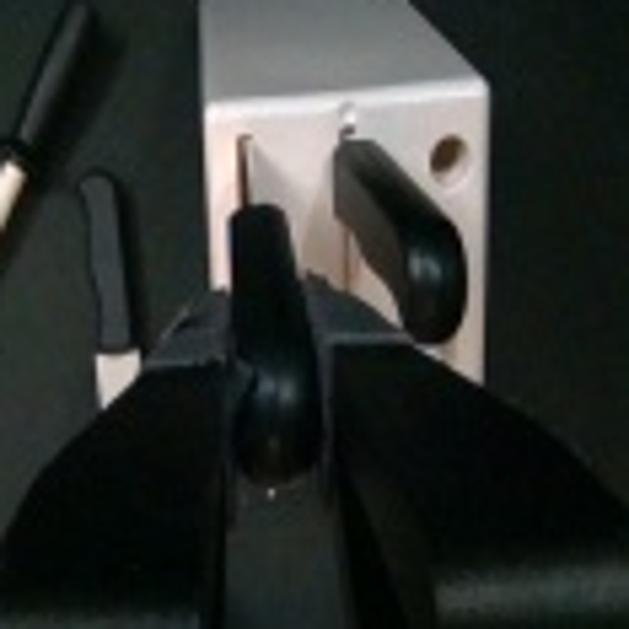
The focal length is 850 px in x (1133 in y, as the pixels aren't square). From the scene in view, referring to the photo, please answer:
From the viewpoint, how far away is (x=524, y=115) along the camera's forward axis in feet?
1.16

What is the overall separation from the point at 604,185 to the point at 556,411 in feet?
0.24

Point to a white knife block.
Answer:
[341,110]

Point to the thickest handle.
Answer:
(384, 223)

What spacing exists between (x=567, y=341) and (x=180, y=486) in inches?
11.02

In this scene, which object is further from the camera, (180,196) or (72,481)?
(180,196)

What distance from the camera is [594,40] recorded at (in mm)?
359

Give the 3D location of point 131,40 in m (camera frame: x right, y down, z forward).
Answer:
(-0.079, -0.088, 0.352)

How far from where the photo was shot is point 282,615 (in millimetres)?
326

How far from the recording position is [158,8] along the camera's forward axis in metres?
0.35

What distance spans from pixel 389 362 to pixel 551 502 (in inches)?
1.19

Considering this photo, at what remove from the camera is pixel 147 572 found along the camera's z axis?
0.07 m

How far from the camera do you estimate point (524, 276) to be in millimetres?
345

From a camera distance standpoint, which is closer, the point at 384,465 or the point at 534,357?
the point at 384,465

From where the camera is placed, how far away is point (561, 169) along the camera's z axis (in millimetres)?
352

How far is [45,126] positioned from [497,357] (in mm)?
193

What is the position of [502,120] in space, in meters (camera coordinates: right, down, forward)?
(0.077, -0.060, 0.353)

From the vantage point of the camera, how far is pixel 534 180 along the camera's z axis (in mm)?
350

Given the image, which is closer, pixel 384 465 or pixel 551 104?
pixel 384 465
